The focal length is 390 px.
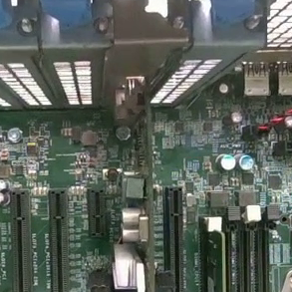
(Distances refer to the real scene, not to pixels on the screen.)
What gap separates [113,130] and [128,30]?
111 mm

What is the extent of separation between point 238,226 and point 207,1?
0.442 ft

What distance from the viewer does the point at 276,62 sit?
0.208m

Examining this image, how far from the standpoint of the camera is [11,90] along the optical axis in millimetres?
156

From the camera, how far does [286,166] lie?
22.5cm

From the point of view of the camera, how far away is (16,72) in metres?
0.128

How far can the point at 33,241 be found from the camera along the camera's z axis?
204 millimetres

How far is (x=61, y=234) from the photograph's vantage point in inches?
8.06

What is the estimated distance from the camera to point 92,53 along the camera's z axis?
0.112 meters

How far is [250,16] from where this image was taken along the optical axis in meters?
0.107

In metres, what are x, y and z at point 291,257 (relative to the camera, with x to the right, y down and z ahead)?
(0.080, 0.062, 0.222)

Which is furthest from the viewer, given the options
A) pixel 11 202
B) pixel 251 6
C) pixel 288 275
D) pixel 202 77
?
pixel 288 275

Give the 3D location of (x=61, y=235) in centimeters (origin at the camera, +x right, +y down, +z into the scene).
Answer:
(-4.5, 4.8, 20.5)

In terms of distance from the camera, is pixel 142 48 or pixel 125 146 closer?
pixel 142 48

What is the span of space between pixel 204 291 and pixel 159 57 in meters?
0.142
